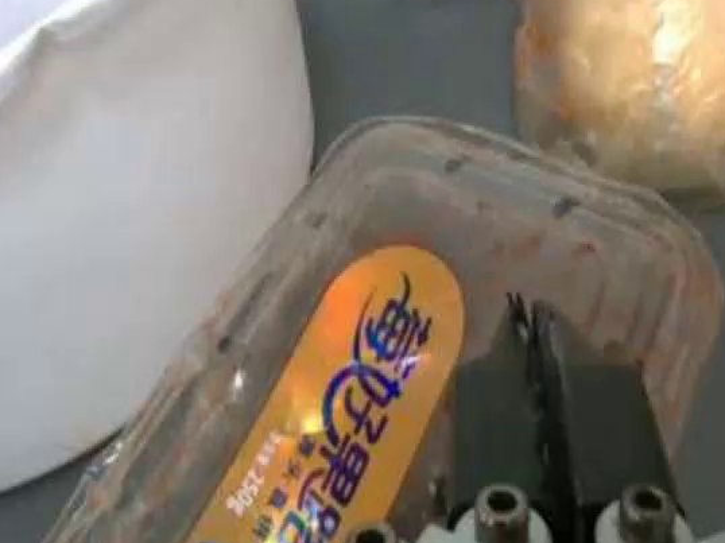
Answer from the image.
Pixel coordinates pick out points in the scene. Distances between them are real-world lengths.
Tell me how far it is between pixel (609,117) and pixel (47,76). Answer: It comes to 5.6 in.
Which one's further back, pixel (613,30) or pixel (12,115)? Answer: Pixel (613,30) lies farther out.
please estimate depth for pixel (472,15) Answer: Somewhere near 11.3 in.
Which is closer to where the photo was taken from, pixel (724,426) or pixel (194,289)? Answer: pixel (724,426)
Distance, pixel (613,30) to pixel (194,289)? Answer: Straight line: 5.3 in.
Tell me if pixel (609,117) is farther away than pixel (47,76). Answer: Yes
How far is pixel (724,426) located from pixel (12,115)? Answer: approx 6.7 in
